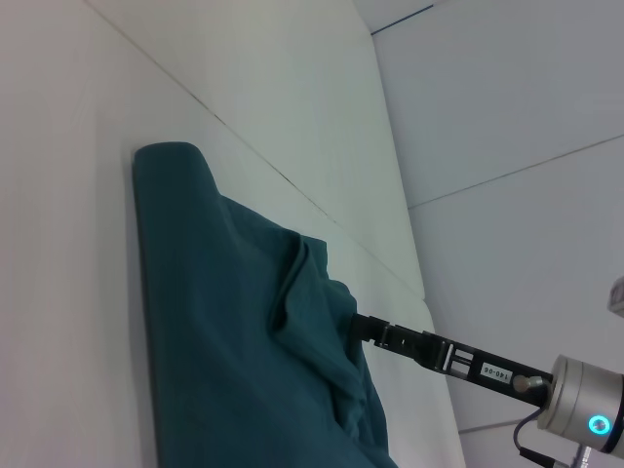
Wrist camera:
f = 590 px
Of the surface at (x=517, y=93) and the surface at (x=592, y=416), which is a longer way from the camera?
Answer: The surface at (x=517, y=93).
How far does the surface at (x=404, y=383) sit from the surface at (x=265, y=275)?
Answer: Approx. 14.3 inches.
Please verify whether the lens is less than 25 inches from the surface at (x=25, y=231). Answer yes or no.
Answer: Yes.
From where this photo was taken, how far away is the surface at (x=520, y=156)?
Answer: Approx. 38.9 inches.
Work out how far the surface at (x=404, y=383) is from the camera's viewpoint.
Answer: Approx. 27.9 inches.
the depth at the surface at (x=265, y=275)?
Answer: Approx. 16.2 inches.
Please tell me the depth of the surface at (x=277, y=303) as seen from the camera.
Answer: Approx. 15.9 inches.
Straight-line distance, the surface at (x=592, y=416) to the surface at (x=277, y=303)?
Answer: Approx. 10.1 inches.
